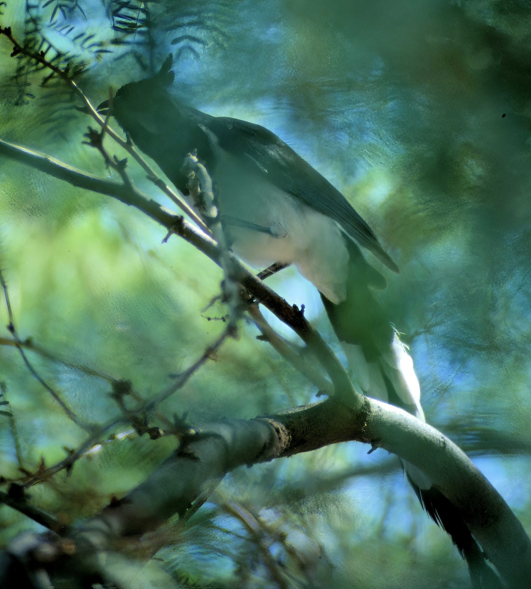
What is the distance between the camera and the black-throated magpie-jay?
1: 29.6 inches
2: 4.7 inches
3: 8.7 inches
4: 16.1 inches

1

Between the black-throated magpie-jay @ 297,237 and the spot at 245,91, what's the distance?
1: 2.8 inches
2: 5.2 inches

2

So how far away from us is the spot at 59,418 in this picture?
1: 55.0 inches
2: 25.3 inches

2

